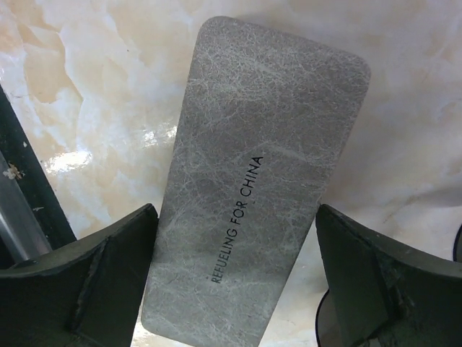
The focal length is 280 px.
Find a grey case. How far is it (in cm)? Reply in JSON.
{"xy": [273, 97], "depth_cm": 10.4}
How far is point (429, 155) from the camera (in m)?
0.138
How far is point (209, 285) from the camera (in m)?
0.135
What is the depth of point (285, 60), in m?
0.099
